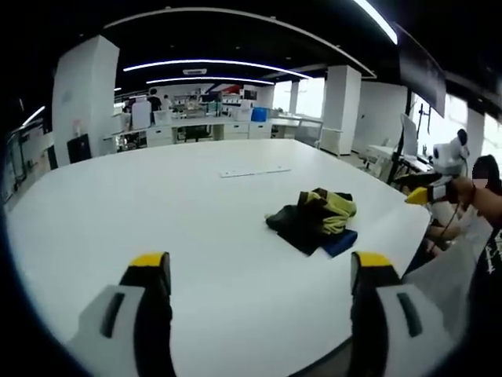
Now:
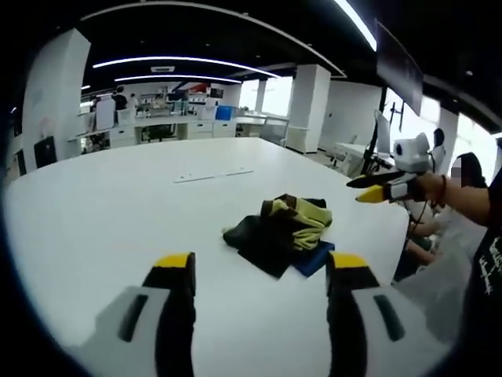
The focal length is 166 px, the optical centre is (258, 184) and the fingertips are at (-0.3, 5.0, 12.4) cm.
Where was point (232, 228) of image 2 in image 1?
[273, 214]
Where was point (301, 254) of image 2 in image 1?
[329, 237]
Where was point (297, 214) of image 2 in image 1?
[327, 203]
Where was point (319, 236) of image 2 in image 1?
[344, 223]
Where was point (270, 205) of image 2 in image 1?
[305, 196]
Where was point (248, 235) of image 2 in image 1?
[286, 220]
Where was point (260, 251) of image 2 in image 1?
[296, 233]
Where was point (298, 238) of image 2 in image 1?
[327, 223]
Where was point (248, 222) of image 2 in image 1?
[287, 210]
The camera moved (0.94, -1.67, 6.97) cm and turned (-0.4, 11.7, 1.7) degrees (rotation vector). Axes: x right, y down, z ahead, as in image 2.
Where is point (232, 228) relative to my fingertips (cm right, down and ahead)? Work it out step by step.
Same point in image 1: (273, 214)
Lens distortion: small
Without the rotation = (273, 214) rotated by (0.4, -11.7, -1.7) degrees = (240, 213)
Disparity in y = 213 - 228 = -15 px
Pixels from centre = 213 - 184 = 29 px
Depth = (focal length * move down - pixels from centre * move ahead) / disparity = (166 * (-1.67) - 29 * 6.97) / (-15) = (-277.22 - 202.13) / (-15) = -479.35 / (-15) = 32.0 cm
Right of the camera ~ -5.2 cm
Down from the camera ~ 8.7 cm
Offset = (right, down, depth) - fingertips = (-5.2, 8.7, 32.0) - (-0.3, 5.0, 12.4) = (-4.9, 3.7, 19.6) cm
If I closed now, would that point be between the fingertips? no
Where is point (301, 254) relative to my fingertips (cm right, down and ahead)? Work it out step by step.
Same point in image 1: (329, 237)
Lens distortion: small
Without the rotation = (329, 237) rotated by (0.4, -11.7, -1.7) degrees = (293, 231)
Disparity in y = 231 - 254 = -23 px
Pixels from centre = 231 - 184 = 47 px
Depth = (focal length * move down - pixels from centre * move ahead) / disparity = (166 * (-1.67) - 47 * 6.97) / (-23) = (-277.22 - 327.59) / (-23) = -604.81 / (-23) = 26.3 cm
Right of the camera ~ 7.5 cm
Down from the camera ~ 12.3 cm
Offset = (right, down, depth) - fingertips = (7.5, 12.3, 26.3) - (-0.3, 5.0, 12.4) = (7.8, 7.3, 13.9) cm
If I closed now, would that point be between the fingertips? no
